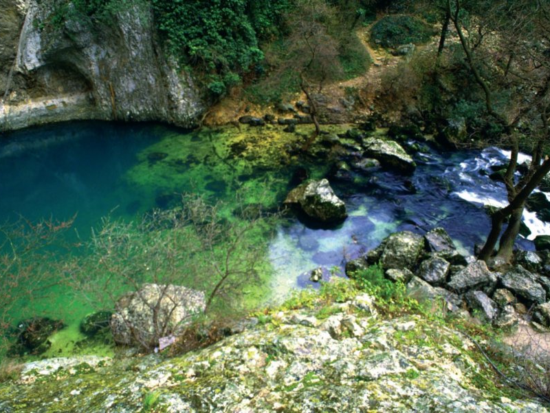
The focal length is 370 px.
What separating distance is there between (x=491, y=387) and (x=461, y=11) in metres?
24.6

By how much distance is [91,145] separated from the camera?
21212 millimetres

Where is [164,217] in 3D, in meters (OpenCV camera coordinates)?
(-3.36, 0.32, 11.19)

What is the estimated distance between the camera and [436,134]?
20.0 meters

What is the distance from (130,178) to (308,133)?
9763mm

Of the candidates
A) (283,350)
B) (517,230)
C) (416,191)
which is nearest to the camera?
(283,350)

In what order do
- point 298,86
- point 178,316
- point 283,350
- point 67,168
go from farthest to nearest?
point 298,86, point 67,168, point 178,316, point 283,350

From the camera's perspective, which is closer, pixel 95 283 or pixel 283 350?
pixel 283 350

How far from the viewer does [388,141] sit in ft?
60.7

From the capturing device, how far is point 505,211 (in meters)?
10.9

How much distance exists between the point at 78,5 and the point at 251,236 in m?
16.3

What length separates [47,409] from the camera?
533 centimetres

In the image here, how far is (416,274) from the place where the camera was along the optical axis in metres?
11.7

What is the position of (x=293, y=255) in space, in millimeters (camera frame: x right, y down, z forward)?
(646, 1711, 12916)

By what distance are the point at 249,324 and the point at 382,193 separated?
9.70 meters

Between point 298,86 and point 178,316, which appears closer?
point 178,316

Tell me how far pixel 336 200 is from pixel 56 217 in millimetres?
11679

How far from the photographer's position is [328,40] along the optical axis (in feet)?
63.6

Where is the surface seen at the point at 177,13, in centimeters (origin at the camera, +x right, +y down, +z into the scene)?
(-518, -1028, 1957)

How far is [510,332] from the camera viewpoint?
356 inches

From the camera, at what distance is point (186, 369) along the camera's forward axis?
5.94 metres

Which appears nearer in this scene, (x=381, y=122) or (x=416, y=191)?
(x=416, y=191)

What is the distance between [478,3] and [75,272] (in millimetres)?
24400
